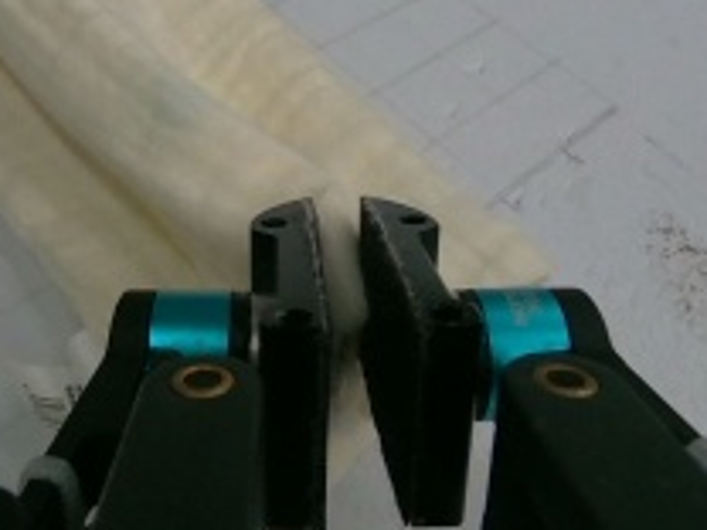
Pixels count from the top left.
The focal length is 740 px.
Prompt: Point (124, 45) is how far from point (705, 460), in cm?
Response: Approximately 10.2 cm.

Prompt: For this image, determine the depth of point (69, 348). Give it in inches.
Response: Approximately 4.6 in.

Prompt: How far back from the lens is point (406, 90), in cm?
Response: Approximately 18.2 cm.

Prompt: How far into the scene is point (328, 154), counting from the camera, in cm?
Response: Approximately 15.0 cm.

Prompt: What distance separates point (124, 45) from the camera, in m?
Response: Approximately 0.121 m.

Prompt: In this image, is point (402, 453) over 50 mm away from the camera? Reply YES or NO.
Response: YES.

